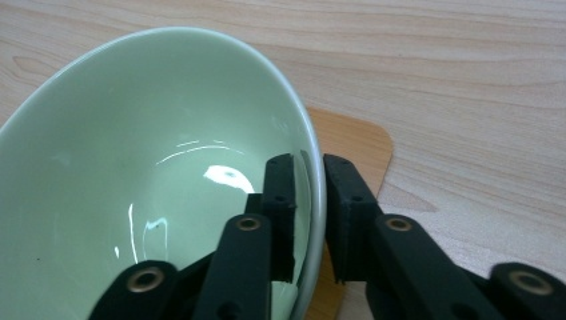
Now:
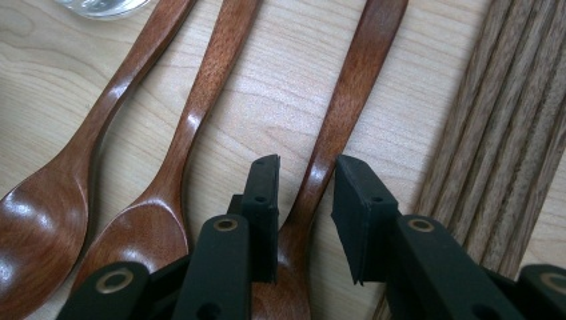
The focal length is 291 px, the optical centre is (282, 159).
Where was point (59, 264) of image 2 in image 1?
out of view
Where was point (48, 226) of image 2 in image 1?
out of view
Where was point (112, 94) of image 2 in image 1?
out of view
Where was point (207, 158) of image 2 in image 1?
out of view
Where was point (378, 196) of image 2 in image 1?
on the gripper
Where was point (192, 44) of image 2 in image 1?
out of view
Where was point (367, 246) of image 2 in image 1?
on the gripper
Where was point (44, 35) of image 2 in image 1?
out of view
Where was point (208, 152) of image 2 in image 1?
out of view
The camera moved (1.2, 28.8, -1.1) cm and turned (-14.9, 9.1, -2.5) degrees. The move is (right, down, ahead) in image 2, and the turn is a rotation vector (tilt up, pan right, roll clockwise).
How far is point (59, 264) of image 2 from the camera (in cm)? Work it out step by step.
In image 1: out of view, so can't triangulate
Estimated depth ≈ 11.4 cm
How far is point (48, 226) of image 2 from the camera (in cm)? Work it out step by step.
In image 1: out of view, so can't triangulate
Estimated depth ≈ 11.5 cm
